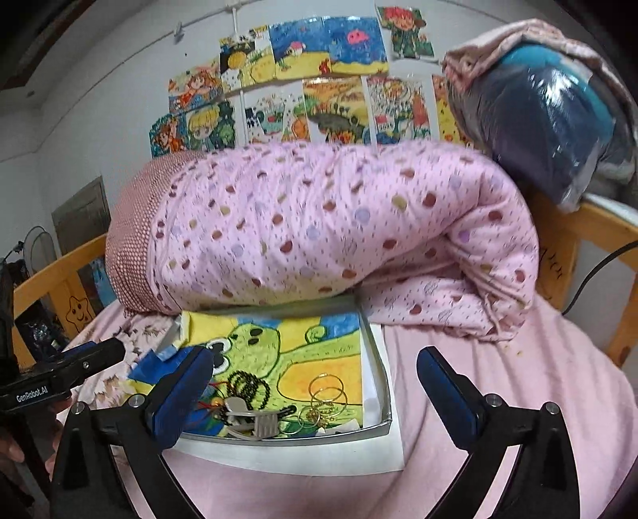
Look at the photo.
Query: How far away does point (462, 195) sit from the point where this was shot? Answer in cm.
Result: Point (462, 195) sits about 25.2 centimetres away.
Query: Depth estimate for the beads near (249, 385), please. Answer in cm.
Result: Roughly 30.8 centimetres from the viewpoint.
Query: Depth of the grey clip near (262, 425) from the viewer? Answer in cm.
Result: It's 21.3 centimetres away.
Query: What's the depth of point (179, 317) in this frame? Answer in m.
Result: Point (179, 317) sits about 0.419 metres away.
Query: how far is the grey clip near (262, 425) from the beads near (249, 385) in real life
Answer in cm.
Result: Around 10.2 centimetres.
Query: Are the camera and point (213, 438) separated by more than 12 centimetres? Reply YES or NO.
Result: YES
